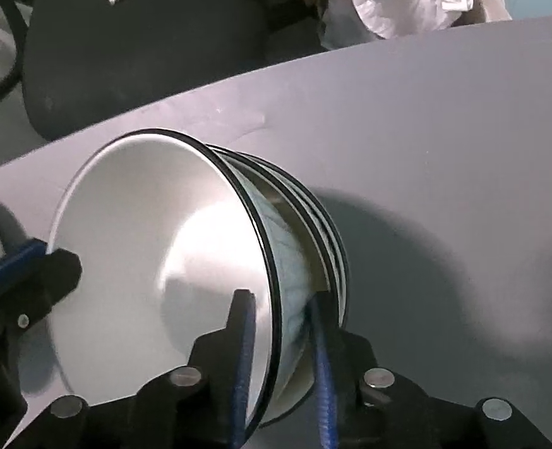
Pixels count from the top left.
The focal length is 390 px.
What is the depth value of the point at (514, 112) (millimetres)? It's about 167 millimetres away.
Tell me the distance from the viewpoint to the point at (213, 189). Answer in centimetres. Roughly 14.6 centimetres.
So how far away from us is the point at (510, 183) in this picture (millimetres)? Looks like 170 millimetres.
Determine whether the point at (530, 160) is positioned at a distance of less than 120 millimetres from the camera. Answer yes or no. No
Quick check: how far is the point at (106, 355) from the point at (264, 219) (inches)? Looks like 3.8 inches.
